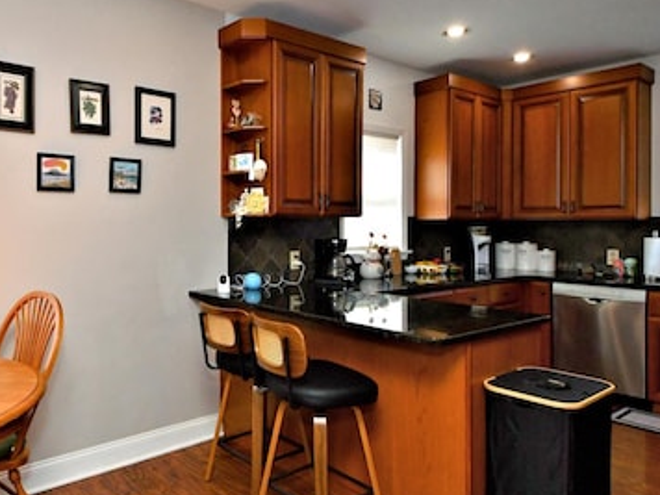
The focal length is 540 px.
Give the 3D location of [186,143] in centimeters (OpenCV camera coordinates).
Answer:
(-86, -62, 310)

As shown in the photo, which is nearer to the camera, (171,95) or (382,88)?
(171,95)

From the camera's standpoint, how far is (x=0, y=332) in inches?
88.2

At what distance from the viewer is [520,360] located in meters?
2.48

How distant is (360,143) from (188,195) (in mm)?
1288

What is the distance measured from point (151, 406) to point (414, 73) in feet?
11.3

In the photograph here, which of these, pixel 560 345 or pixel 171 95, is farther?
pixel 560 345

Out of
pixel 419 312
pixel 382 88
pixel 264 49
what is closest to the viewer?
pixel 419 312

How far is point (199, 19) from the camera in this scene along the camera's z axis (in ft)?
10.3

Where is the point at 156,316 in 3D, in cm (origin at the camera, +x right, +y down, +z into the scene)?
(-101, 40, 298)

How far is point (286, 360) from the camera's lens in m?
2.09

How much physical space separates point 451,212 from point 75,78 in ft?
9.96

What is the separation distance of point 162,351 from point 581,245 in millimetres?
3712

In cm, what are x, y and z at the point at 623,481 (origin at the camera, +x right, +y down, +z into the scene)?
(144, 118, 306)

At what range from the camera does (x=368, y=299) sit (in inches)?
119

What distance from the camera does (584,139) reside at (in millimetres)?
4669

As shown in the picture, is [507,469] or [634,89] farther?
[634,89]

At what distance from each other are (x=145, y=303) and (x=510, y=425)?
1902 mm

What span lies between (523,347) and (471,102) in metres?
2.78

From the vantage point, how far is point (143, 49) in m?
2.87

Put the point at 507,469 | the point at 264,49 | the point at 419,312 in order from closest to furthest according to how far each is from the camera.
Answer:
1. the point at 507,469
2. the point at 419,312
3. the point at 264,49

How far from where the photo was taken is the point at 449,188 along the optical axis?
452 cm

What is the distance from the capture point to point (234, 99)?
3.34m
